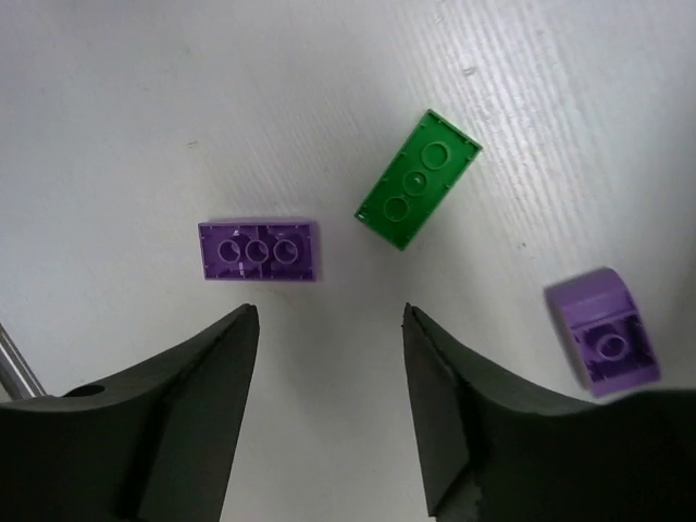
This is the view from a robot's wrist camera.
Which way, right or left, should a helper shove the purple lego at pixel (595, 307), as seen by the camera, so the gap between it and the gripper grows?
right
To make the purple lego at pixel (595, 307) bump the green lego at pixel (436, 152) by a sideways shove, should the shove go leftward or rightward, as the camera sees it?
leftward
